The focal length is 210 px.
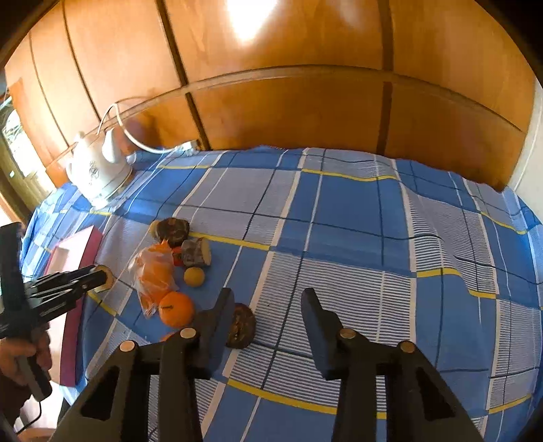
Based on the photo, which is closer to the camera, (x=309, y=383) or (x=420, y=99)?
(x=309, y=383)

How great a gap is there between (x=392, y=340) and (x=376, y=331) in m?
0.021

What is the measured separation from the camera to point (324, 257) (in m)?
0.232

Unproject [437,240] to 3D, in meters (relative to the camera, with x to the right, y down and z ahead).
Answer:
(0.204, 0.004, 0.188)

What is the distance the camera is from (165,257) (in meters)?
0.219

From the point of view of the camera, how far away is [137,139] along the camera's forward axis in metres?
0.476

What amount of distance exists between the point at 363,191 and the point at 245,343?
257 millimetres

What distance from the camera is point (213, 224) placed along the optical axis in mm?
290

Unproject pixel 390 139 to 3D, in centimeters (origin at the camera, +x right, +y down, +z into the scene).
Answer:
(23.6, -18.6, 31.6)

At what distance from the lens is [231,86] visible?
12.64 inches

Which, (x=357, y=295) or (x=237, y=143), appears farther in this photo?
(x=237, y=143)

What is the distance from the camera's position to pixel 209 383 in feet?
0.532

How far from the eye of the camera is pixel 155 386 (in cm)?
16.2

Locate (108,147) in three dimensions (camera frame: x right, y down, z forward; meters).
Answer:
(-0.357, -0.203, 0.337)

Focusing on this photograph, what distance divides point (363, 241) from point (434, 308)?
120 millimetres

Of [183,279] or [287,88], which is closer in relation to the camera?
[183,279]

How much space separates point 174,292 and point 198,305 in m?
0.033

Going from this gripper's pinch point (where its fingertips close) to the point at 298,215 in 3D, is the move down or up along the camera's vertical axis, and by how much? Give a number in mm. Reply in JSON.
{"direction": "up", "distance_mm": 66}

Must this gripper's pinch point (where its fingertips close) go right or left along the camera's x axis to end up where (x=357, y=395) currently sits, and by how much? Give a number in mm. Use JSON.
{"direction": "right", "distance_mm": 26}

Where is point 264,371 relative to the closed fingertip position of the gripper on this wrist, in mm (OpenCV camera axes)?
(-3, 88, 37)

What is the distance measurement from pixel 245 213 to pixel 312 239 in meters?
0.102

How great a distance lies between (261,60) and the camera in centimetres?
26.7

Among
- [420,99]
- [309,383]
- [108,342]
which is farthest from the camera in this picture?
[420,99]

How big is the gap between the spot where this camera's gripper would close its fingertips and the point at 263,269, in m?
0.107

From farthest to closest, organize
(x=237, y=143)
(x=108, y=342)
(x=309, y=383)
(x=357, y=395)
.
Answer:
(x=237, y=143) > (x=108, y=342) > (x=309, y=383) > (x=357, y=395)

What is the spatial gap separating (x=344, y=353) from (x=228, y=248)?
0.690 feet

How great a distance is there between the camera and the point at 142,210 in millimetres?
338
